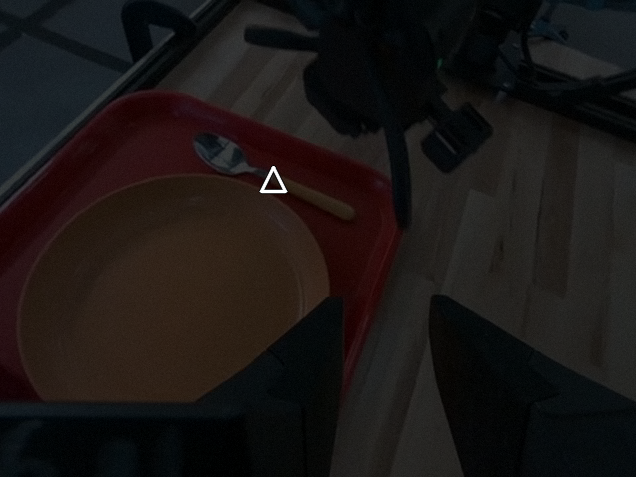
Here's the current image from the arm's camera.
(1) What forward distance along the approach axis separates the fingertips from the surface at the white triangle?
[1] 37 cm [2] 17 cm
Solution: 1
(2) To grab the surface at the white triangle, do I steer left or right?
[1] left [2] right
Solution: 1
